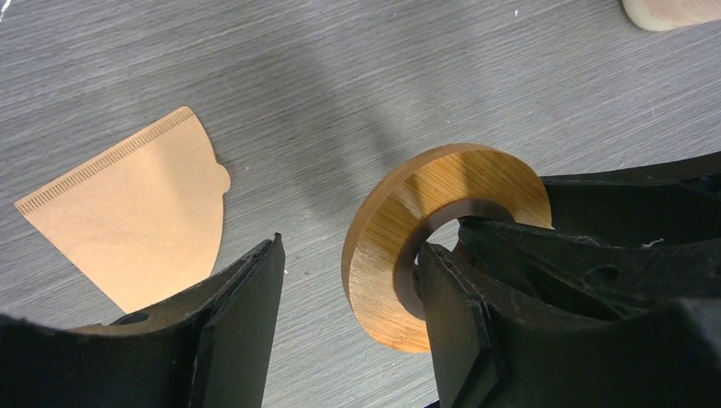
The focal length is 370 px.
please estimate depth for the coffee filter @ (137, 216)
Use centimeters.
22.9 cm.
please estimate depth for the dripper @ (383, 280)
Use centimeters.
14.7 cm.
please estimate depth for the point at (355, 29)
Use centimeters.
23.9 cm.
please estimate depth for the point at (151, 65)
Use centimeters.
21.4 cm.
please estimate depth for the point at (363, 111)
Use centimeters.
25.2 cm.
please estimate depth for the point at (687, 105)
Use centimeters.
32.4 cm.
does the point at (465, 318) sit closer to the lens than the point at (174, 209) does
Yes.
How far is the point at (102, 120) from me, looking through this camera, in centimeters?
21.4 cm.
